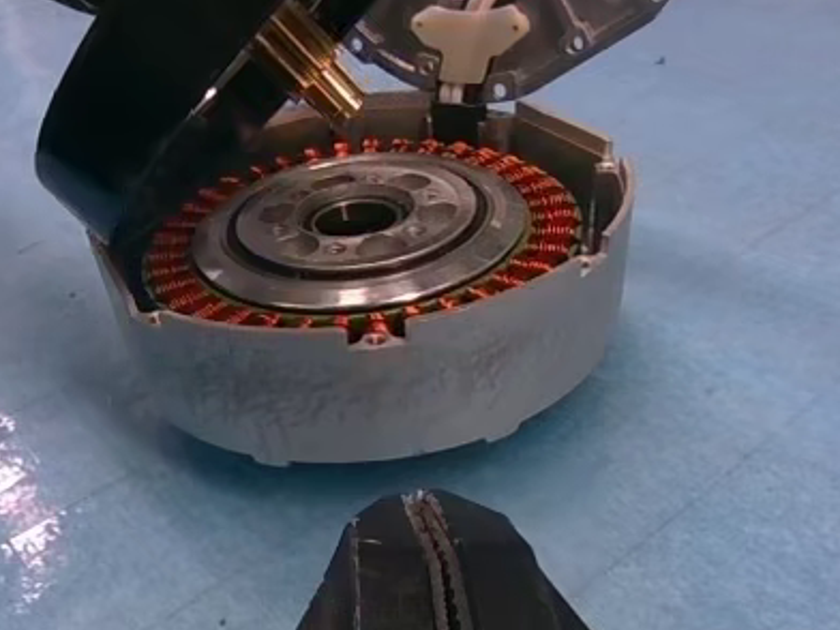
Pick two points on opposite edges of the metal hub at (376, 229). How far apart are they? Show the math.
True span ≈ 6.2 cm
Endpoints: (194, 250), (529, 213)
Apparent span = √((529 − 194)² + (250 − 213)²) = 337 px
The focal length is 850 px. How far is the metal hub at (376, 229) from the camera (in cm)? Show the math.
Distance from the camera = focal length × true span ÷ apparent span = 850 × 6.2 ÷ 337 = 15.6 cm
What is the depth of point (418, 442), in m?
0.146
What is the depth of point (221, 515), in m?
0.156
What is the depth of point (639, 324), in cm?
18.6
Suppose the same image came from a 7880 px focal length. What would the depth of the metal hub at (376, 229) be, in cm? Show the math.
Distance from the camera = focal length × true span ÷ apparent span = 7880 × 6.2 ÷ 337 = 145.0 cm
